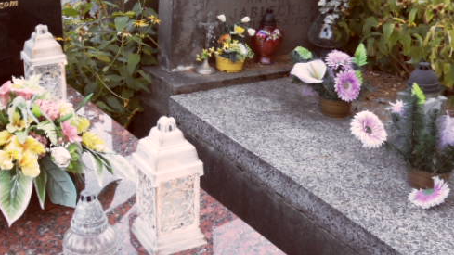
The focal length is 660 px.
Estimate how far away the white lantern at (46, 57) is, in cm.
213.4
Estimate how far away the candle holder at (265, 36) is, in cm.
256.6
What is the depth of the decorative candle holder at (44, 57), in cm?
213.4
